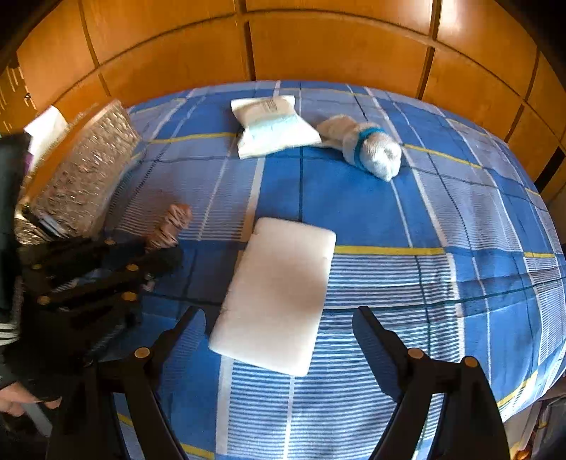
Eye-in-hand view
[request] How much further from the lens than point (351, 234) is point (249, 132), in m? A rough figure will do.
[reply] About 0.03 m
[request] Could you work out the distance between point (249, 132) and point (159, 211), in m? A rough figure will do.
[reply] About 0.12 m
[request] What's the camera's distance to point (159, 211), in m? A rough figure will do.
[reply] About 0.18 m
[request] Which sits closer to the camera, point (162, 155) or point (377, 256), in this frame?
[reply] Point (377, 256)
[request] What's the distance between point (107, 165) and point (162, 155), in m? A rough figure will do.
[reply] About 0.08 m
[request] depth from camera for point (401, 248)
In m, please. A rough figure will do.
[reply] About 0.15 m
